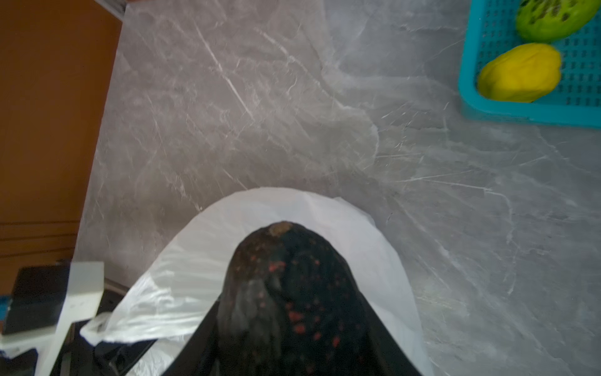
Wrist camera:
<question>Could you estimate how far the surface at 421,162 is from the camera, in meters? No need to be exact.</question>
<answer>0.32 meters</answer>
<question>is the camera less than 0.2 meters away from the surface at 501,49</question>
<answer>nope</answer>
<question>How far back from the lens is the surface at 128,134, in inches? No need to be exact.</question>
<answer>22 inches</answer>
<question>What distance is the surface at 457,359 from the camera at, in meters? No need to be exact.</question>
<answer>0.28 meters</answer>
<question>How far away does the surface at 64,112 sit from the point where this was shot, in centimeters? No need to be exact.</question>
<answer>56 centimeters</answer>
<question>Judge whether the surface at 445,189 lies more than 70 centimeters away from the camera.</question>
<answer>nope</answer>
